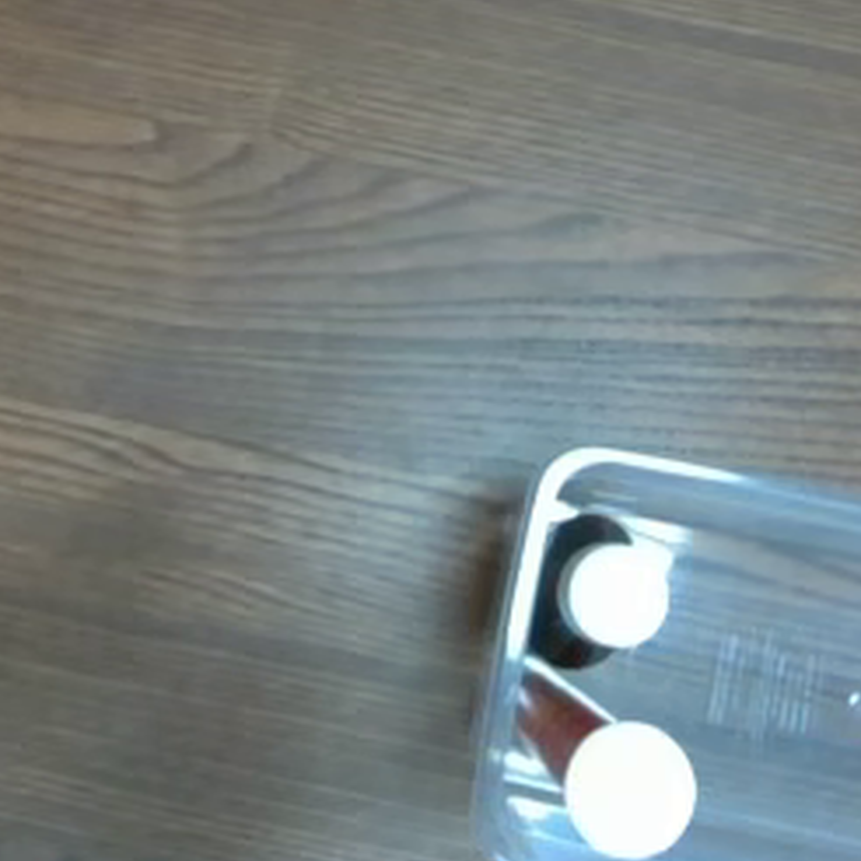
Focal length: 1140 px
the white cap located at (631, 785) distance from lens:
30 cm.
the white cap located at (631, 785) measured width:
3 cm.
